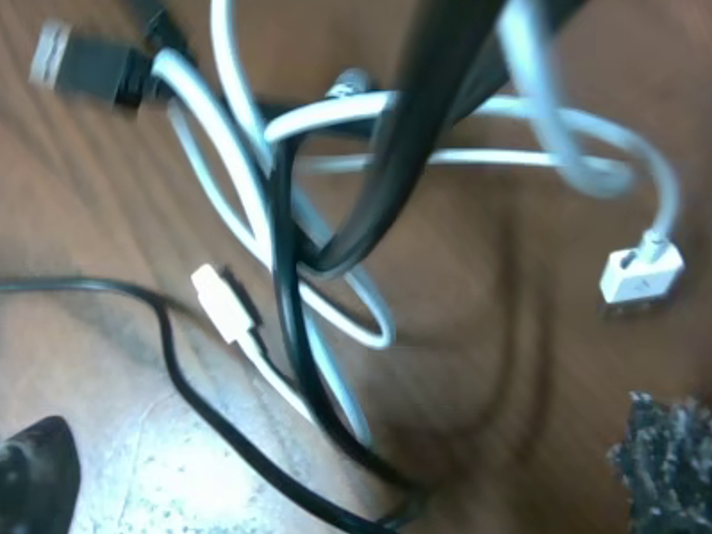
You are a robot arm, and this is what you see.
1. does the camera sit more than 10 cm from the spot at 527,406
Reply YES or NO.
YES
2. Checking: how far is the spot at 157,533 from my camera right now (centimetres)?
16 cm
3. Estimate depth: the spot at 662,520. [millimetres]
89 mm
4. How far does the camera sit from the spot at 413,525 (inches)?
6 in
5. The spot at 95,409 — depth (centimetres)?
17 cm
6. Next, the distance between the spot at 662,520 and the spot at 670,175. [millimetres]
110 mm
